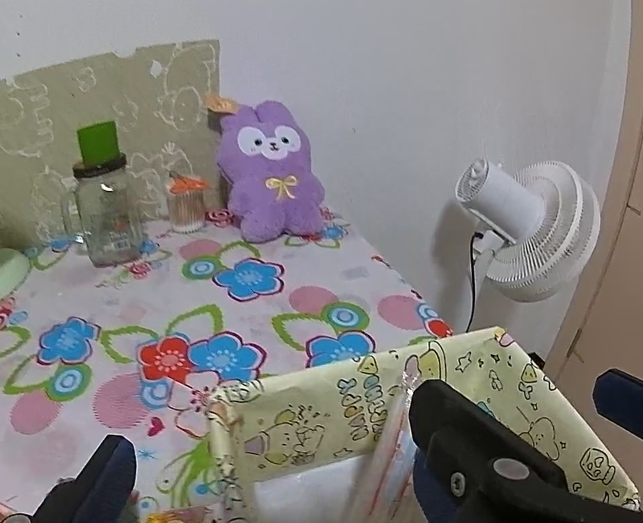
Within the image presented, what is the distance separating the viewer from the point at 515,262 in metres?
0.71

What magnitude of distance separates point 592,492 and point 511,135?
2.740 ft

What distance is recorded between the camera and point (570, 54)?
2.621 ft

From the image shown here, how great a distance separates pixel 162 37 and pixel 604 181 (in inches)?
45.70

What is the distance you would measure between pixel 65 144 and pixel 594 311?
1.38m

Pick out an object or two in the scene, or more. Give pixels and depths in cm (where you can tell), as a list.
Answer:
- small orange-capped pot (187, 202): 57.0 cm
- purple plush toy (271, 175): 55.5 cm
- yellow cartoon-print fabric box (341, 413): 22.9 cm
- clear plastic packet (386, 453)
- green lid (98, 144): 44.2 cm

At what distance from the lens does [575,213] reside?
0.62 metres

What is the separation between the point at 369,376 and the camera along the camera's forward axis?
0.744 ft

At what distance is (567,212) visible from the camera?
635mm

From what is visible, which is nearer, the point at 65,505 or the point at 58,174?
the point at 65,505

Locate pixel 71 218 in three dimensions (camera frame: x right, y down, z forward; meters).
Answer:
(-0.397, -0.084, 0.582)

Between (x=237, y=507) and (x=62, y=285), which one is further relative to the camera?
(x=62, y=285)

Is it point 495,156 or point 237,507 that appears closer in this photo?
point 237,507

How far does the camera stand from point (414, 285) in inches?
36.78

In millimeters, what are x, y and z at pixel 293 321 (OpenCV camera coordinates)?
(-28, 60, 414)

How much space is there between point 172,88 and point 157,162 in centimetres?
12.0

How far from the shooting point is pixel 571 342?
1171mm

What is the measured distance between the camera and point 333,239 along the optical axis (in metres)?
0.58
